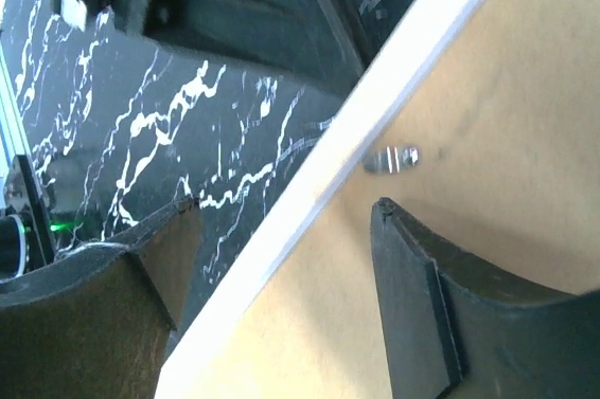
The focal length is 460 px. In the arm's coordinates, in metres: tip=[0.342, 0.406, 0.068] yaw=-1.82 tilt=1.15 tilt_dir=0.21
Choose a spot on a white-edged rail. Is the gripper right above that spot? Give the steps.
White-edged rail: pixel (321, 179)
Where the gripper would land: (351, 203)
Gap right in the image ≈ -0.009 m
Gap up in the image ≈ 0.009 m
Image right, in the arm's axes = (cos(yaw), sin(yaw)) = (cos(-1.82), sin(-1.82)) = (-0.247, -0.969)
Image up, in the arm's axes = (-sin(yaw), cos(yaw)) = (0.969, -0.247)
Move = gap right × image right + gap up × image up = -0.009 × (-0.247, -0.969) + 0.009 × (0.969, -0.247) = (0.011, 0.006) m
New position = tip + move = (0.342, 0.406) + (0.011, 0.006) = (0.353, 0.412) m
Distance to move = √(0.011² + 0.006²) = 0.013 m
Lined up (within 0.02 m)? 0.013 < 0.02, so yes
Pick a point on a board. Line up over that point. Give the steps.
Board: pixel (598, 83)
Where the gripper would land: (351, 203)
Gap right in the image ≈ 0.083 m
Gap up in the image ≈ 0.034 m
Image right, in the arm's axes = (cos(yaw), sin(yaw)) = (cos(-1.82), sin(-1.82)) = (-0.247, -0.969)
Image up, in the arm's axes = (-sin(yaw), cos(yaw)) = (0.969, -0.247)
Move = gap right × image right + gap up × image up = 0.083 × (-0.247, -0.969) + 0.034 × (0.969, -0.247) = (0.012, -0.089) m
New position = tip + move = (0.342, 0.406) + (0.012, -0.089) = (0.354, 0.317) m
Distance to move = √(0.012² + (-0.089)²) = 0.090 m
Lined up to begin with (within 0.02 m)? 0.090 ≥ 0.02, so no
